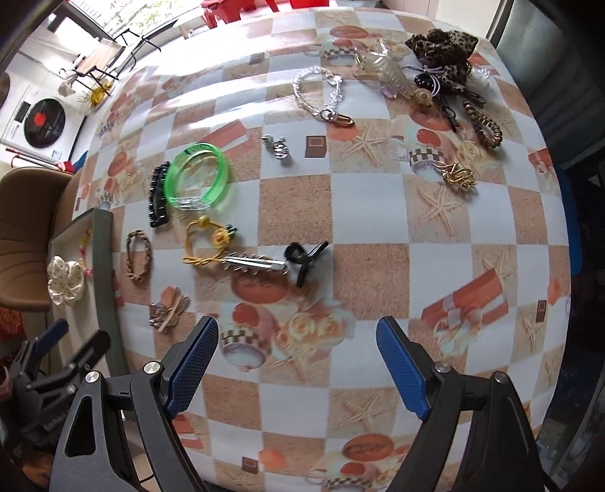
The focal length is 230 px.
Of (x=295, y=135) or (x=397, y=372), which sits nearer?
(x=397, y=372)

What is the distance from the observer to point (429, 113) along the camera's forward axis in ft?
0.58

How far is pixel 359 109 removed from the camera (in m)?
0.19

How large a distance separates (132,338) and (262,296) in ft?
0.61

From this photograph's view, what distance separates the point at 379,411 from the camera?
168 millimetres

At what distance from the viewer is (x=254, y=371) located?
0.626 ft

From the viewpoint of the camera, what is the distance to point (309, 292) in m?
0.19

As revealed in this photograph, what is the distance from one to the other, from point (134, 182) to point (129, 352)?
0.22m

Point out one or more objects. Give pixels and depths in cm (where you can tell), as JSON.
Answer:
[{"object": "braided band", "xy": [139, 261]}, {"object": "green bangle", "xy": [197, 176]}, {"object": "beaded bracelet", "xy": [86, 250]}, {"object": "tray", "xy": [104, 265], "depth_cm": 22.0}]

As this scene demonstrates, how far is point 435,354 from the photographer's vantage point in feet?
0.54

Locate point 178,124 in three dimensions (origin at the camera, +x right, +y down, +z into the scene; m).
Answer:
(-0.151, -0.171, 0.232)

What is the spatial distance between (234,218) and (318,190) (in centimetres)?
7.9

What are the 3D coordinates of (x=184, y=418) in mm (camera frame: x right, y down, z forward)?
(-131, 187, 201)

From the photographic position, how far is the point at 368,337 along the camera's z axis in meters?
0.18

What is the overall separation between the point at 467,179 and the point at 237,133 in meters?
0.23

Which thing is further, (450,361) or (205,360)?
(450,361)

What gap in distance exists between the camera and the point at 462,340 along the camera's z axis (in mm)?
160

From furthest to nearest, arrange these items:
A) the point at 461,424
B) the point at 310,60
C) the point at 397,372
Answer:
the point at 310,60 > the point at 461,424 > the point at 397,372
